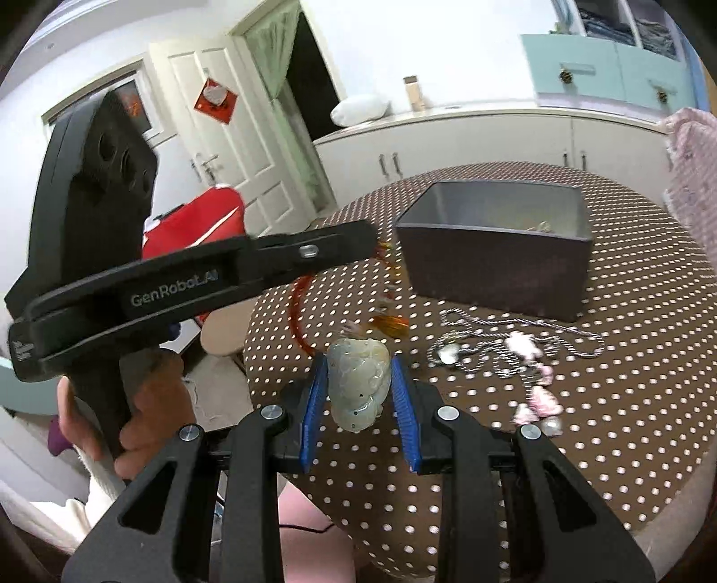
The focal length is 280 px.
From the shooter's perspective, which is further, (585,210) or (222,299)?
(585,210)

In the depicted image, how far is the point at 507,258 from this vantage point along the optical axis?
159 mm

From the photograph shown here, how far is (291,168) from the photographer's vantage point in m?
2.154

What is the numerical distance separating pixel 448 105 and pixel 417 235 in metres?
1.382

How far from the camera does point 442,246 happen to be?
0.185 metres

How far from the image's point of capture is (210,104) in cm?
135.8

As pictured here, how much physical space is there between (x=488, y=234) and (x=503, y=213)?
0.096m

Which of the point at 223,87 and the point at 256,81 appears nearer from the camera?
the point at 223,87

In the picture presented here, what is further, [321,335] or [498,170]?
[498,170]

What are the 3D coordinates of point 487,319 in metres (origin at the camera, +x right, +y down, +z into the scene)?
(0.094, 0.020, 0.187)

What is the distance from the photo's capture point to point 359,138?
3.547 feet

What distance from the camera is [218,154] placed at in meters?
1.512

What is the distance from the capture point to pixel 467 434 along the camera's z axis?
0.217 feet

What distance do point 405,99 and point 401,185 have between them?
1.190 meters

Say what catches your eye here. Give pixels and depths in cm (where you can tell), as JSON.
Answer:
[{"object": "silver chain necklace", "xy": [515, 345]}, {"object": "grey box", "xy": [493, 265], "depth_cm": 16.9}, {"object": "cord", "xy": [296, 314]}, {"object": "pale jade pendant", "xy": [357, 381], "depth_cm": 11.5}]

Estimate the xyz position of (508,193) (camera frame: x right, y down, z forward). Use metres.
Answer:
(0.134, -0.088, 0.210)

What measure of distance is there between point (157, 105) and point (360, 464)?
2.211 metres

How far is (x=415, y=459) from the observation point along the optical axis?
0.065 metres
